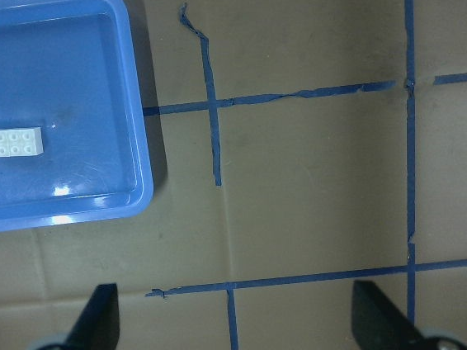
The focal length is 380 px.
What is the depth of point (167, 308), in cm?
51.8
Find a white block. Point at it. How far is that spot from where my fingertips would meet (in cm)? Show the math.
Where the fingertips would meet: pixel (232, 290), depth ≈ 16.0 cm
White block: pixel (11, 143), depth ≈ 45.7 cm
Forward = object depth - fingertip depth = 45.7 - 16.0 = 29.7 cm
Right of the fingertips ≈ -24.2 cm
Down from the fingertips ≈ -6.8 cm
Distance = sqrt(forward^2 + right^2 + down^2) = sqrt(29.7^2 + (-24.2)^2 + (-6.8)^2) = 38.9 cm
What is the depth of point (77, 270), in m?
0.509
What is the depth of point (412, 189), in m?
0.481
